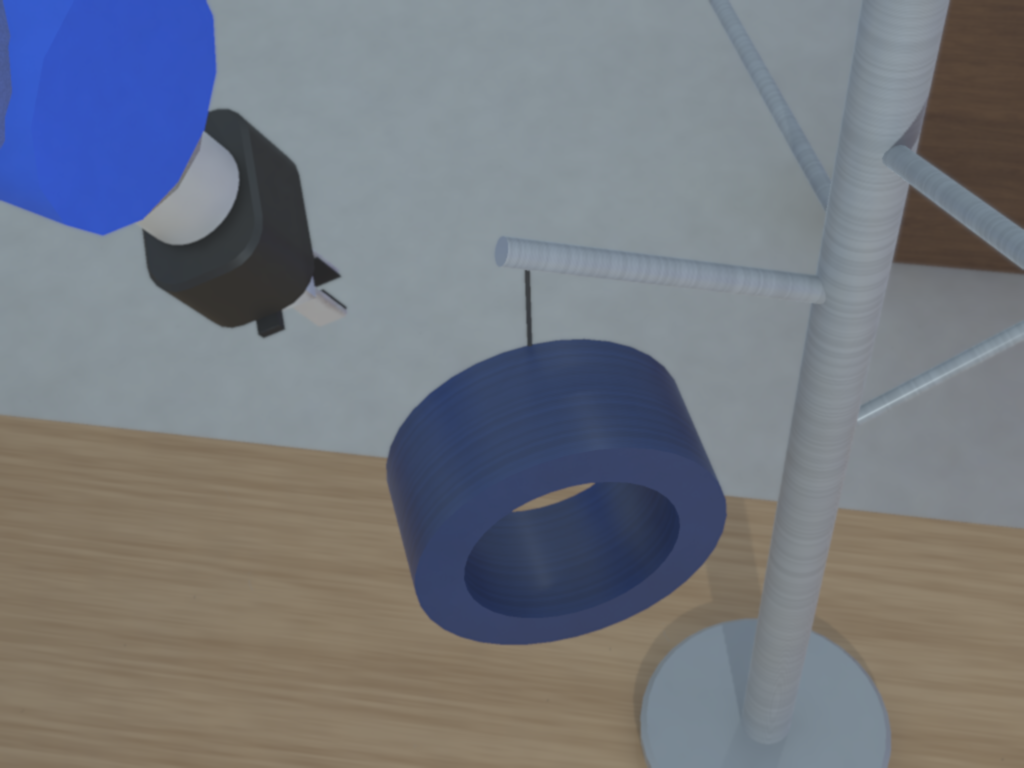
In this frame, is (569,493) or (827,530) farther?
(569,493)

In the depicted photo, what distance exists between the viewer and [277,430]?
208.8 centimetres

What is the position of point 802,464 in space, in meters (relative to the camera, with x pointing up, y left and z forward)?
(-0.031, -0.112, 0.595)

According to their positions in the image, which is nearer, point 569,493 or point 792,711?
point 792,711

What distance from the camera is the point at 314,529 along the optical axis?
873 mm

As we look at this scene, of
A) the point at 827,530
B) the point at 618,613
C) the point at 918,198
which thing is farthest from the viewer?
the point at 918,198

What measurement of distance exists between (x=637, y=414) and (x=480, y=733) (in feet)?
1.107

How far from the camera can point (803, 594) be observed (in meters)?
0.661

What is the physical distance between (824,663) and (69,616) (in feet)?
1.323

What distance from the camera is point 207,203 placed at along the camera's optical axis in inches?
25.81

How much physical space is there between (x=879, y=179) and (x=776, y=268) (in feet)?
5.901

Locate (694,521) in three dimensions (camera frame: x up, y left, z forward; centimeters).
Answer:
(-4.7, -6.2, 52.9)

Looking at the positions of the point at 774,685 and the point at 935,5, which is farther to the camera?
the point at 774,685

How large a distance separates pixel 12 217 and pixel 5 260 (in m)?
0.094

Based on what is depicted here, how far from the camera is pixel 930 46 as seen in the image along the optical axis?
444 mm

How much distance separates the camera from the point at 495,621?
54.5 cm

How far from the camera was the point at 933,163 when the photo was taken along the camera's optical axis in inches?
82.64

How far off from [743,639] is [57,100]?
1.485 feet

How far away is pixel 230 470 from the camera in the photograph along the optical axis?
902 millimetres

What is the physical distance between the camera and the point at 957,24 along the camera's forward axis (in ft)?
6.322

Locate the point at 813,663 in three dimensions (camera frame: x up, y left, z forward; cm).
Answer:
(-14.3, -15.4, 79.2)

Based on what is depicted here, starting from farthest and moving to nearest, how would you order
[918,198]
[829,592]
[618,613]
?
[918,198]
[829,592]
[618,613]

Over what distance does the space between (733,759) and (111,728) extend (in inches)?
12.47
